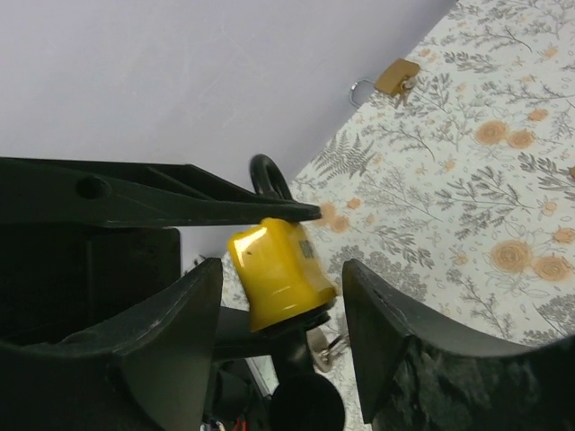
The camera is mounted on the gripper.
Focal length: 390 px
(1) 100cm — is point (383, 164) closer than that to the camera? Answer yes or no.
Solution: Yes
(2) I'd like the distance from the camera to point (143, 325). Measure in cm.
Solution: Its depth is about 8.3cm.
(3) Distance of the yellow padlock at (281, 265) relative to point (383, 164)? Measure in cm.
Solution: Just about 50.7cm.
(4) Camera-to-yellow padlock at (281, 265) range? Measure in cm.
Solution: Around 13.1cm.
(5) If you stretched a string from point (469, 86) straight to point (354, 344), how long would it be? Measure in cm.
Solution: Best guess: 57.2cm.
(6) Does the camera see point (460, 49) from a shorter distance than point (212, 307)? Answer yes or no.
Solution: No
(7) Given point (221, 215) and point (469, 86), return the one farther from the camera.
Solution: Point (469, 86) is deeper.
